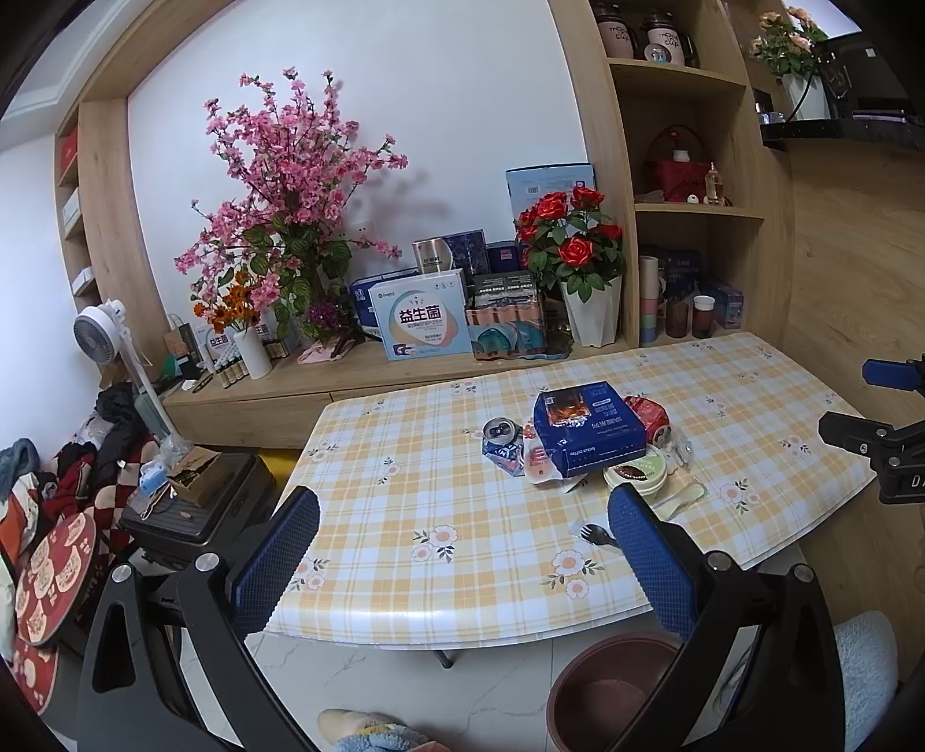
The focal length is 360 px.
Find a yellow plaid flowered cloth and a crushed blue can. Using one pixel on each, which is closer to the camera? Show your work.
Yellow plaid flowered cloth: at (432, 549), depth ≈ 43.7 cm
Crushed blue can: at (502, 437), depth ≈ 57.5 cm
Depths: 43.7 < 57.5
Closer: yellow plaid flowered cloth
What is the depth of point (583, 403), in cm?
51.2
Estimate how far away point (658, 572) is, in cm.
7.3
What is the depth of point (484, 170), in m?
1.014
